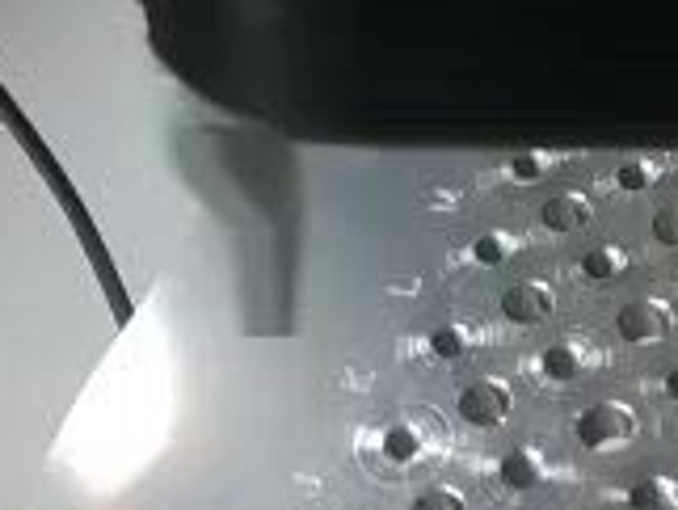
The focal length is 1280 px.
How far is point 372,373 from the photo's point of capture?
211mm

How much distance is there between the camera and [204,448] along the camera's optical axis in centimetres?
21.2

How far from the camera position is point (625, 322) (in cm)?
20.3

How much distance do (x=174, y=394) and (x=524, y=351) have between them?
6.1cm

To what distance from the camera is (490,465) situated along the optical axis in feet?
0.633

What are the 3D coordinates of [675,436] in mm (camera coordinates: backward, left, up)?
(-186, -50, -27)

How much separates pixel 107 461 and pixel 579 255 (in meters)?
0.086

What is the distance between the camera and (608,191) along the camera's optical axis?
0.220 m

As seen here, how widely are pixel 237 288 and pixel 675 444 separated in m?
0.086

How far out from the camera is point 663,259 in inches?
8.15

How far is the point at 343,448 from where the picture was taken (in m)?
0.203

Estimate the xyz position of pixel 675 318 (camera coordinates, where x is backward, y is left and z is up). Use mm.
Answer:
(-199, -53, -10)

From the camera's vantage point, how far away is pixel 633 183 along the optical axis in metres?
0.220

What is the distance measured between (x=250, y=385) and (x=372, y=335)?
2.2 cm

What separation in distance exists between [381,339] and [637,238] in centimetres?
4.6

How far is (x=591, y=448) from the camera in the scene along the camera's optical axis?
19.0cm

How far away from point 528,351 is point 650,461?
28mm

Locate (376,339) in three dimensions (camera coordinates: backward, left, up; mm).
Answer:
(-215, -6, -14)
